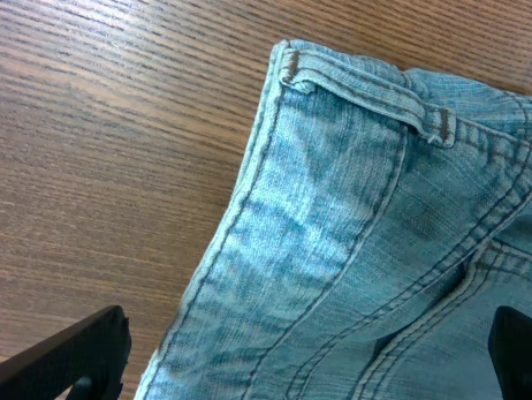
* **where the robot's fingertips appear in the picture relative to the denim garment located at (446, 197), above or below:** below
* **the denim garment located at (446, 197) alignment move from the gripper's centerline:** 0.050m to the right, then 0.010m up
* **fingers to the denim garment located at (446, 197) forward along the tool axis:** 0.053m
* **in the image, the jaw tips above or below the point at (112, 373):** above
